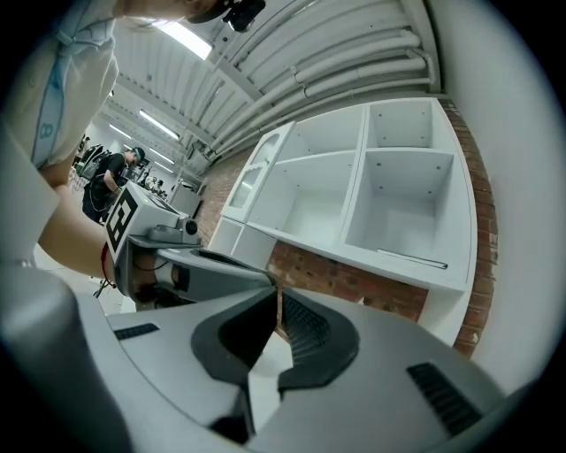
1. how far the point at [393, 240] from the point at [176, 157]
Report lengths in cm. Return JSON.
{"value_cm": 630.1}
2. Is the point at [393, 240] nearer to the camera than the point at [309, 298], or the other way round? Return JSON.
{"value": "point at [309, 298]"}
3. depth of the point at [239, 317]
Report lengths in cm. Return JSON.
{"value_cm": 6.3}
